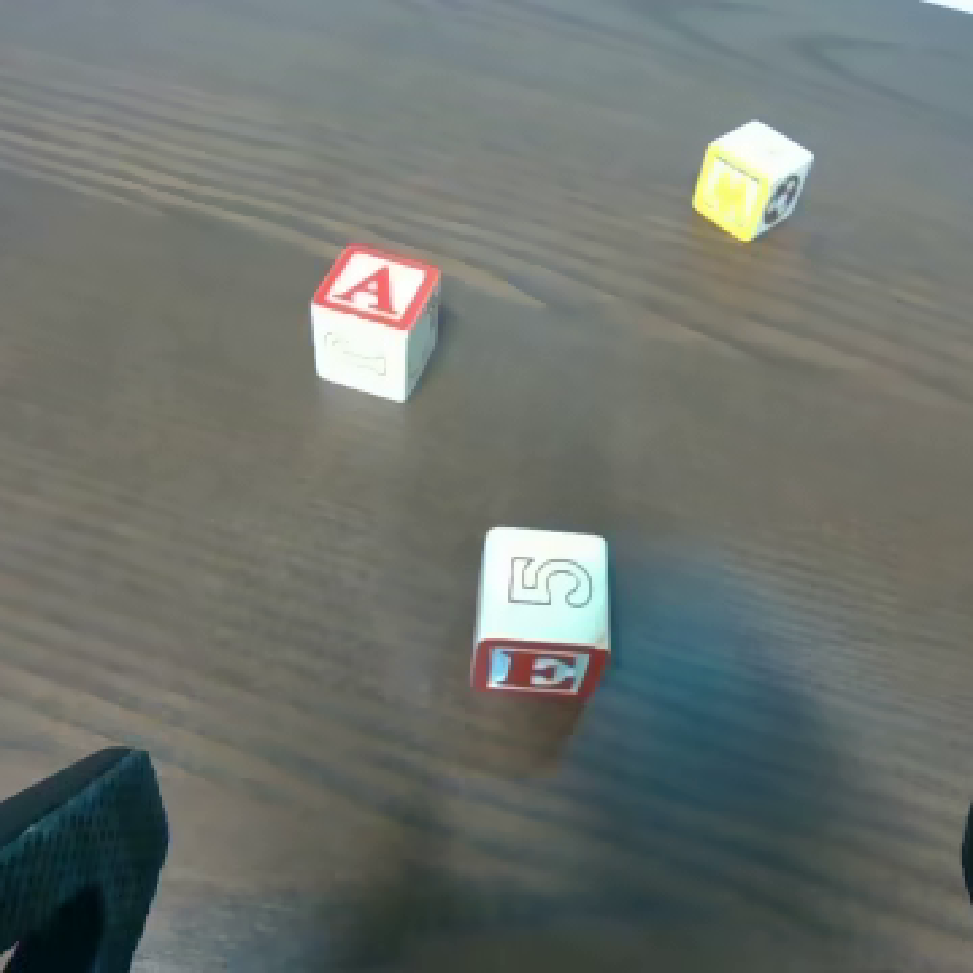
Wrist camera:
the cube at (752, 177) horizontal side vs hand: right
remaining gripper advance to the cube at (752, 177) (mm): 273
